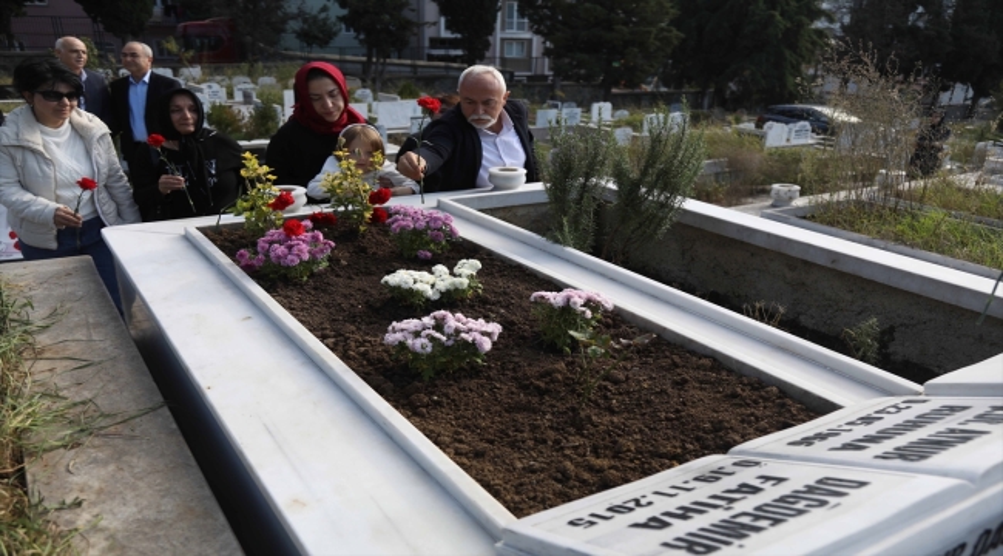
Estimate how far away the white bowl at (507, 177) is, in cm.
431.2
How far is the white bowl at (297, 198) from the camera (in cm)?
385.1
